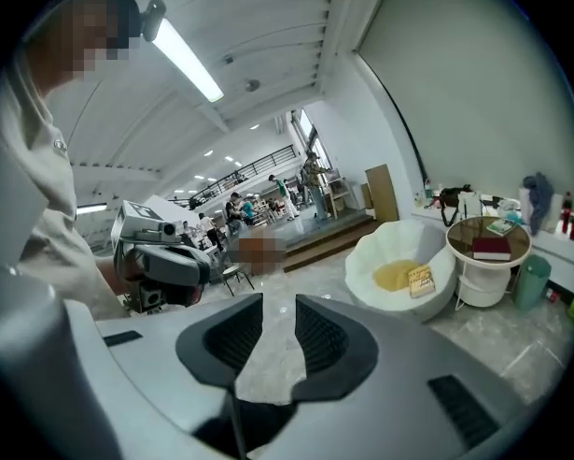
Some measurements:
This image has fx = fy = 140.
the surface at (267, 321) camera range	1.4 m
the surface at (264, 101) depth from viewpoint	2.2 m
camera range to the surface at (372, 263)	1.2 m
the surface at (308, 256) behind the surface at (399, 261) (depth)	1.3 m
